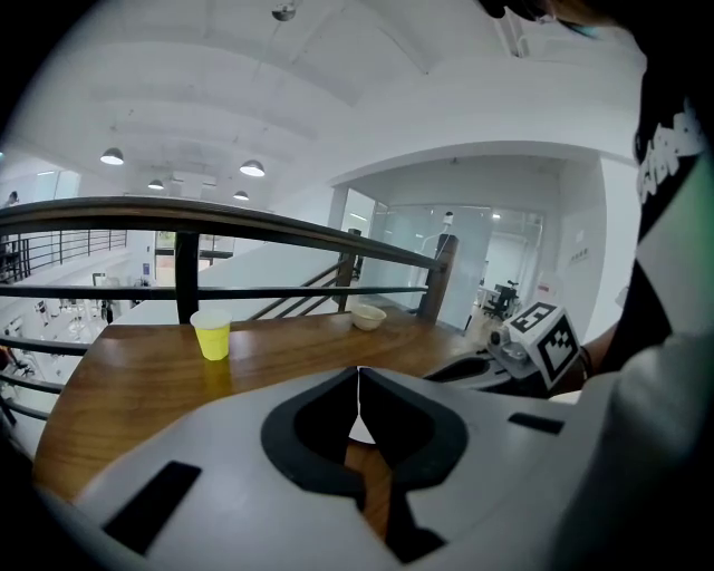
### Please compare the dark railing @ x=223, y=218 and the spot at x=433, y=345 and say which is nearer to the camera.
It looks like the dark railing @ x=223, y=218 is nearer.

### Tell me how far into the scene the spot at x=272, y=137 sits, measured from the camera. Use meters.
Roughly 2.850m from the viewpoint.

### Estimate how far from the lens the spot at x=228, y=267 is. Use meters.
That's 1.565m.

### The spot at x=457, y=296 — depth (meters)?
I'd estimate 2.967m.

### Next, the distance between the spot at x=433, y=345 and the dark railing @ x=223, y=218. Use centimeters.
Roughly 69.5cm in a straight line.

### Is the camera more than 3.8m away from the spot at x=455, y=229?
No

